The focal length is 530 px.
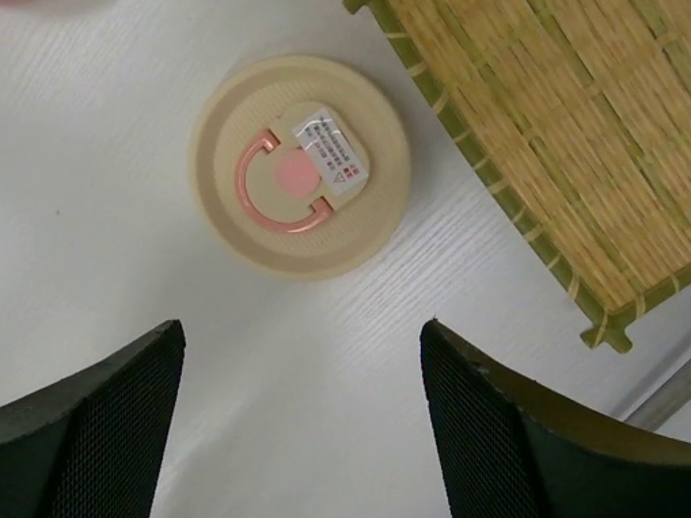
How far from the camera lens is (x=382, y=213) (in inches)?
10.69

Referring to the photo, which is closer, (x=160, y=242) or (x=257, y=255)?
(x=257, y=255)

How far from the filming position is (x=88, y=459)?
0.082 metres

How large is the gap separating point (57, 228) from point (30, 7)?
4.87 inches

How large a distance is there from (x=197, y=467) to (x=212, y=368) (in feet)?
0.259

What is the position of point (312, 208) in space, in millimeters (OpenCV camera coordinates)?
(-17, -26, 273)

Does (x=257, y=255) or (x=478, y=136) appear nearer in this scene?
(x=478, y=136)

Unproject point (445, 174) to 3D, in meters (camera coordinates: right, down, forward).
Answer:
(0.051, -0.044, 0.277)

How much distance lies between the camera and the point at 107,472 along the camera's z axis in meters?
0.090

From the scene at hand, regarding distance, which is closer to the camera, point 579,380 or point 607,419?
point 607,419

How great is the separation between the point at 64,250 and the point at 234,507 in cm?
20.7

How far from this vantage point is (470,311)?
11.72 inches

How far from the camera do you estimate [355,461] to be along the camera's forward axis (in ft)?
1.107

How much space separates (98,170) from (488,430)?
10.86 inches

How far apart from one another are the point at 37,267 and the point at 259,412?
168 mm

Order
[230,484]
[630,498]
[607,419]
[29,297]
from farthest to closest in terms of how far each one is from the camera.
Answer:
[230,484]
[29,297]
[607,419]
[630,498]

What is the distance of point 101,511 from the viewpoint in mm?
87

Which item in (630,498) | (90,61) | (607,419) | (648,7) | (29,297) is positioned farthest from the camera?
(29,297)

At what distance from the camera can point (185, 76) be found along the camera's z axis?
27.6 centimetres

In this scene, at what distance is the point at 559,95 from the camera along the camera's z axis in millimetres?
255

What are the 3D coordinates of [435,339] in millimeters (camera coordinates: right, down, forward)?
(22, 20, 133)

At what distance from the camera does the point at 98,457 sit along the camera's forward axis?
0.086 meters

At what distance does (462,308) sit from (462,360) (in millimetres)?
191
